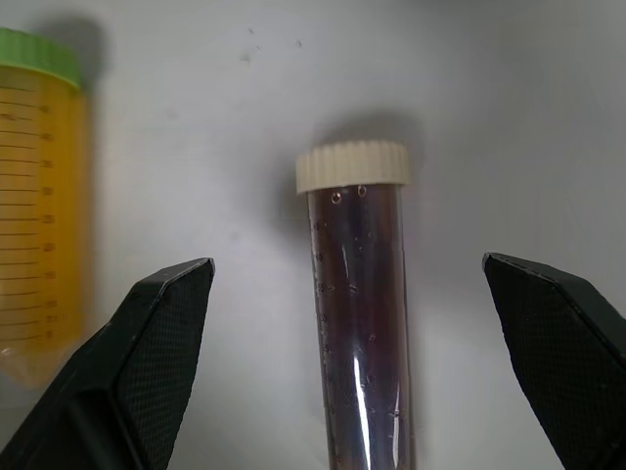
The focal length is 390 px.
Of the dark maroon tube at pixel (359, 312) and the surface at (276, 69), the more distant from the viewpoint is the surface at (276, 69).
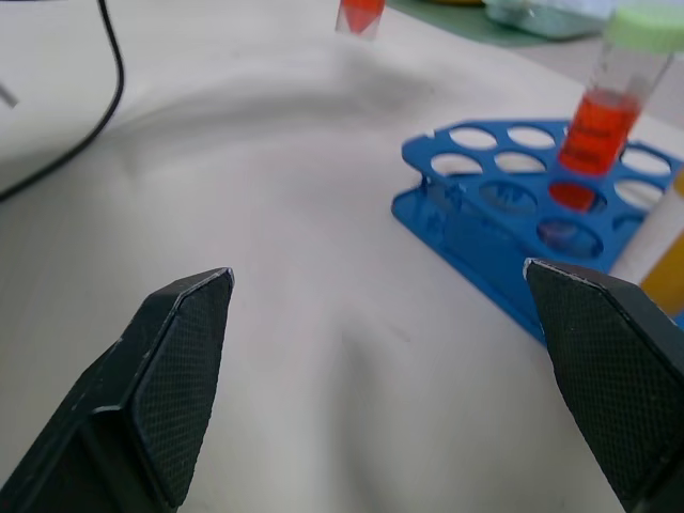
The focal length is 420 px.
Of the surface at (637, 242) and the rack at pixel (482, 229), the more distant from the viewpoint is the rack at pixel (482, 229).
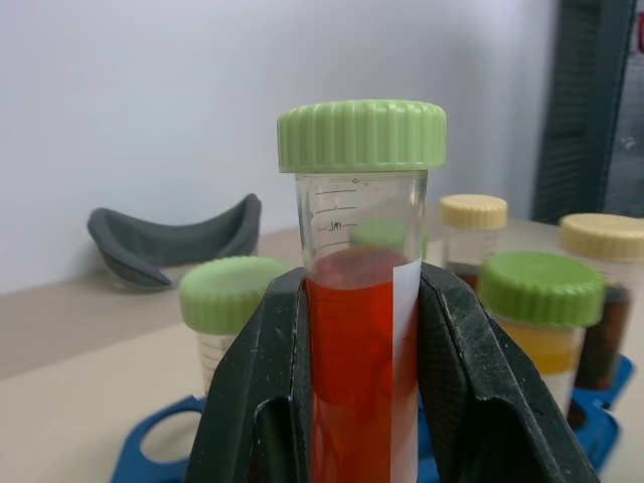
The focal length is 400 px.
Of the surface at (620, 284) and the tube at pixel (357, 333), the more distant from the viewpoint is the surface at (620, 284).
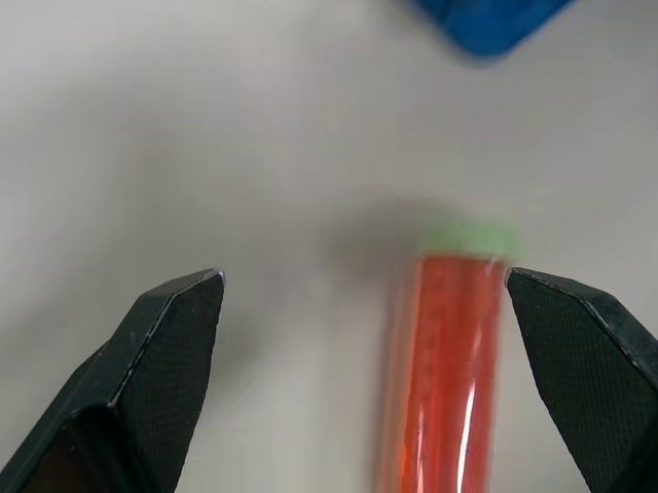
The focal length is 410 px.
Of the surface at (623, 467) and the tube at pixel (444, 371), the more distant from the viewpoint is the tube at pixel (444, 371).
